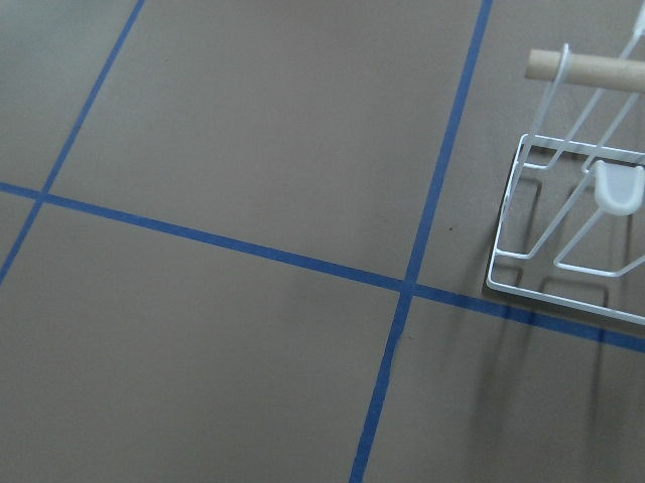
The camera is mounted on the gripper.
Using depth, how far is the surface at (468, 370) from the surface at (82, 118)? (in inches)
Approximately 18.7 in.
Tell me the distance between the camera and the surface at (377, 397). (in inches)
Roughly 13.7 in.
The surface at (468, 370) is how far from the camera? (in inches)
I'd say 13.4 in.
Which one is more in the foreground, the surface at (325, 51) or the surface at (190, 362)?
The surface at (190, 362) is in front.
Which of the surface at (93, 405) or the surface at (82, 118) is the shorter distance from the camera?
the surface at (93, 405)
